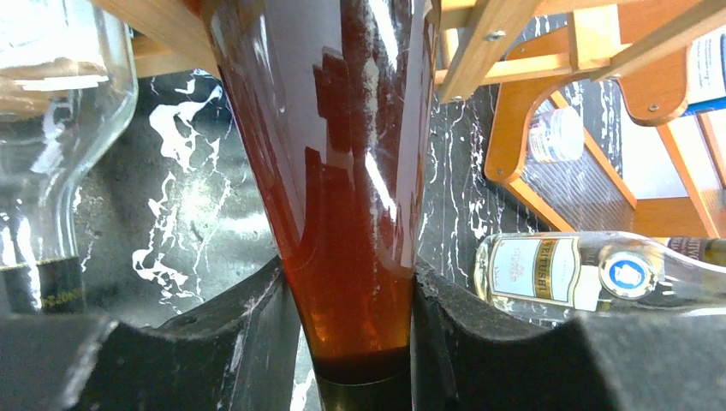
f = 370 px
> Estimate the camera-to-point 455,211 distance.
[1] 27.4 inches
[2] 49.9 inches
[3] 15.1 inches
3
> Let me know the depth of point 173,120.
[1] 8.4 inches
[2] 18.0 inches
1
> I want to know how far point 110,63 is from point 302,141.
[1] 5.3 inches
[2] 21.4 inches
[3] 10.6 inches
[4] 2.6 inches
4
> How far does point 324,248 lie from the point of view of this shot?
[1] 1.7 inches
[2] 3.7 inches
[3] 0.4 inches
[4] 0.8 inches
2
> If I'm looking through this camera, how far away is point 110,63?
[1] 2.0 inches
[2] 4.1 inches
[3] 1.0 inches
2
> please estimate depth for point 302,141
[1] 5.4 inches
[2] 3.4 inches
2
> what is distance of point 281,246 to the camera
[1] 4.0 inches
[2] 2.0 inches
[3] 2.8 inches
1
